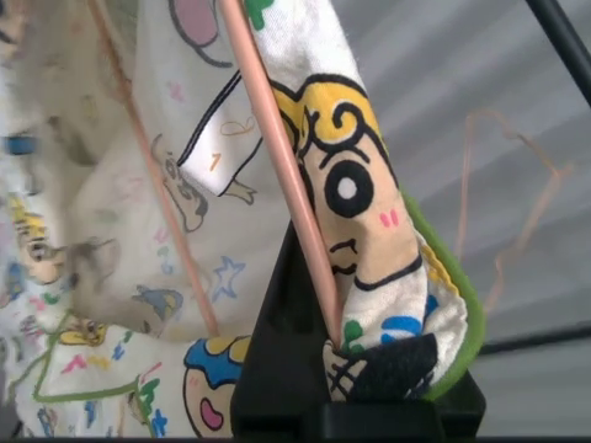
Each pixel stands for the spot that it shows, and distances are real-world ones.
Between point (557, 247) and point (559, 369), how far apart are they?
360 mm

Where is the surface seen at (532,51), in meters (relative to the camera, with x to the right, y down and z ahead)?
(0.551, -0.398, 0.923)

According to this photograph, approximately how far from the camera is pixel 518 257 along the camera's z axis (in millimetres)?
1075

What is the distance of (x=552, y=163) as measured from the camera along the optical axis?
96.3 cm

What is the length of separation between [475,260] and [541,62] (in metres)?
0.536

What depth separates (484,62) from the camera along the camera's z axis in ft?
3.296

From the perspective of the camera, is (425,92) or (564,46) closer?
(564,46)

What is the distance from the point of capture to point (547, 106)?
3.066ft

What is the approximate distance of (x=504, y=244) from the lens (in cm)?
109.2

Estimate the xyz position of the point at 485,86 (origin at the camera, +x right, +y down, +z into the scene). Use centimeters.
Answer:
(48.5, -34.6, 101.9)

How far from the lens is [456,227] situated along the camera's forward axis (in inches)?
46.08

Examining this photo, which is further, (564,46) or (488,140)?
(488,140)

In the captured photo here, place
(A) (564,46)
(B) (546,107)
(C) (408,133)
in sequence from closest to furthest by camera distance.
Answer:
(A) (564,46) → (B) (546,107) → (C) (408,133)

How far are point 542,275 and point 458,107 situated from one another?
49.7 centimetres

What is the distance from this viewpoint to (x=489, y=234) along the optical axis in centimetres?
111.3

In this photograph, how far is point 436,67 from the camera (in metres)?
1.092

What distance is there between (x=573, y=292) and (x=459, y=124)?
20.52 inches

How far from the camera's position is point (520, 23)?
3.051 ft

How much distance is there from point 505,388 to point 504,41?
98.6 cm

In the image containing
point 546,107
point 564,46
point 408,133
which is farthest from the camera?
point 408,133

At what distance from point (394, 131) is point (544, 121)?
1.330 ft

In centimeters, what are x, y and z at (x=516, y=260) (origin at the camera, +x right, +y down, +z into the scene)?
(59.6, 10.5, 108.0)

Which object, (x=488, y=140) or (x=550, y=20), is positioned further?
(x=488, y=140)
